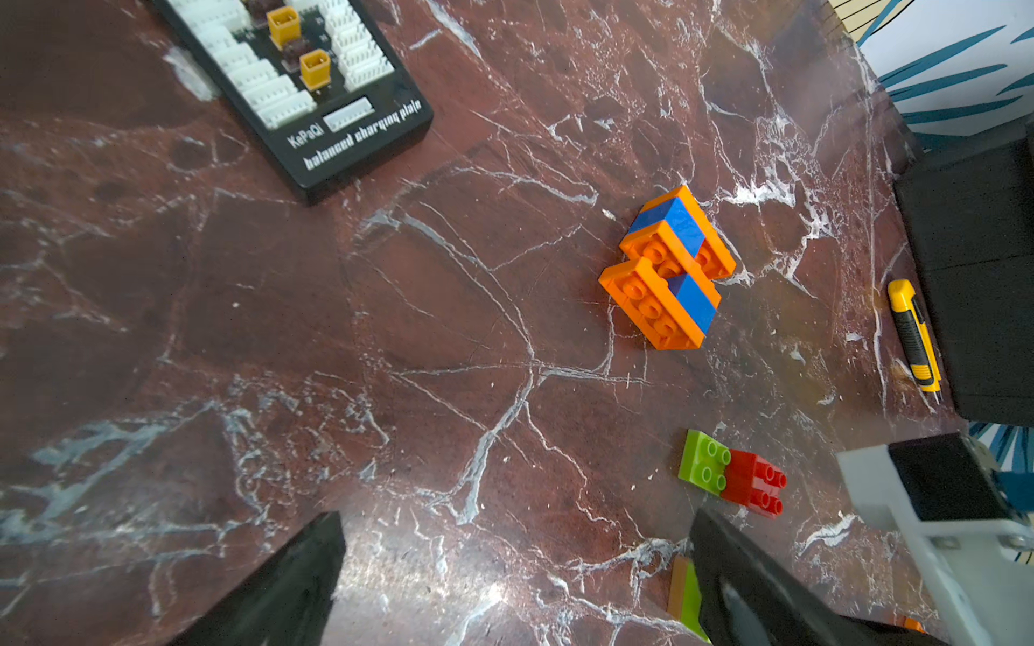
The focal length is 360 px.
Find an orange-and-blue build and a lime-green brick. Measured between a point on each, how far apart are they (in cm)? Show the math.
Orange-and-blue build: pixel (662, 288), depth: about 20.3 cm
Lime-green brick: pixel (705, 456), depth: about 23.9 cm
Gap across the image: about 11.0 cm
Depth gap = 23.9 - 20.3 = 3.6 cm
Distance = sqrt(gap across the image^2 + depth gap^2) = sqrt(11.0^2 + 3.6^2) = 11.6 cm
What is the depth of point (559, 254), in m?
0.210
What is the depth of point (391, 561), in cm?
15.6
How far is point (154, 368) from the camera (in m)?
0.126
